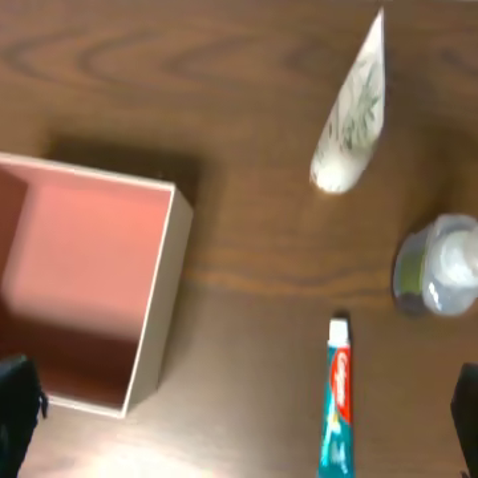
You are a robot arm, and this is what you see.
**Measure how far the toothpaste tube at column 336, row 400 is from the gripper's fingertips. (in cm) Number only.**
33.5

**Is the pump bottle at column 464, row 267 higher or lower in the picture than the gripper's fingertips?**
higher

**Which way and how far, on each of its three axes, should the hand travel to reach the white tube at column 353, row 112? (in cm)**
right by 7.2 / up by 2.9 / forward by 21.7

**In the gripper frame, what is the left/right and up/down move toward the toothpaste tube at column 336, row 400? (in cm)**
right by 8.7 / down by 23.0

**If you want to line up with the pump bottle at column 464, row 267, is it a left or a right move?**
right

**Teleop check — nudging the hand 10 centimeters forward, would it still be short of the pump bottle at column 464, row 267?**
yes

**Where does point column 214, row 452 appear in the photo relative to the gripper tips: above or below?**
below

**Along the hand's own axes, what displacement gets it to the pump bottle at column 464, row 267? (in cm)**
right by 14.9 / down by 6.8 / forward by 18.4

